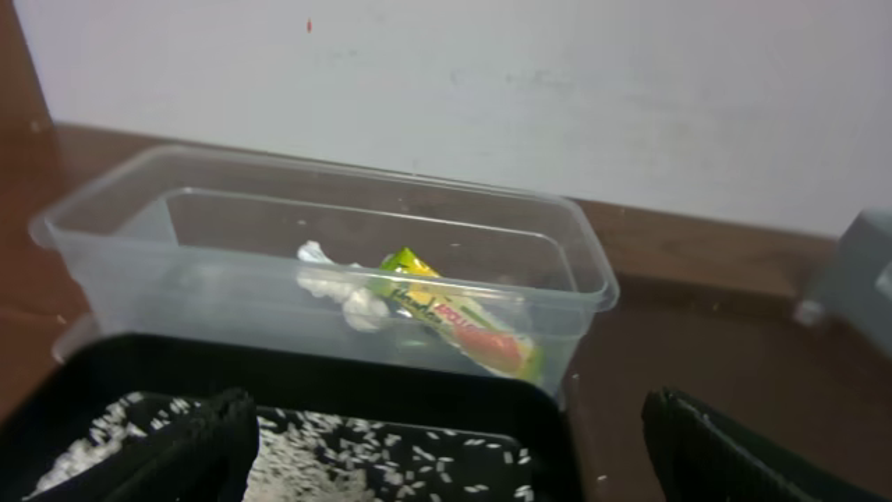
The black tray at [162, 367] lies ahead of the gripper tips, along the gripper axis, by 0.139 meters.
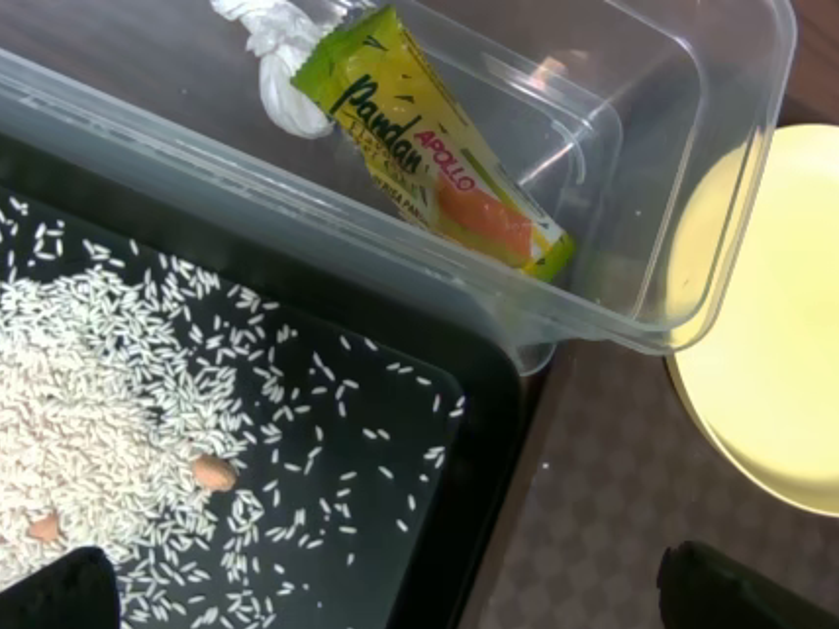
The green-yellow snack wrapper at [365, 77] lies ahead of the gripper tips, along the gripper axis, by 0.179 meters.
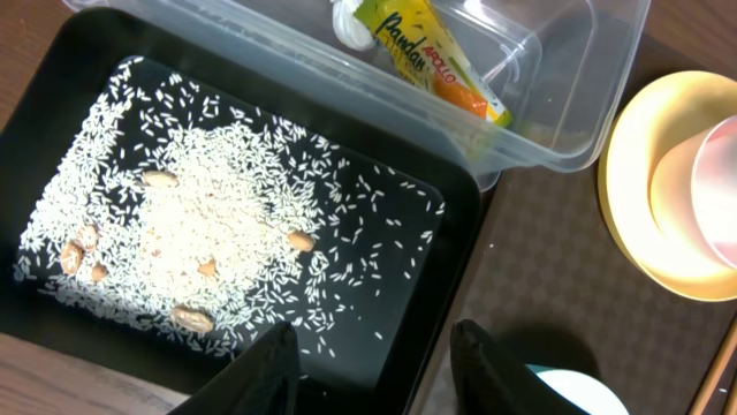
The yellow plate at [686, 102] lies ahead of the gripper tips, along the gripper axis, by 0.250 meters.
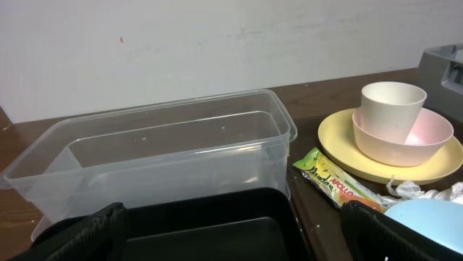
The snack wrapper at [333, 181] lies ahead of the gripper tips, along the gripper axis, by 0.172 meters.
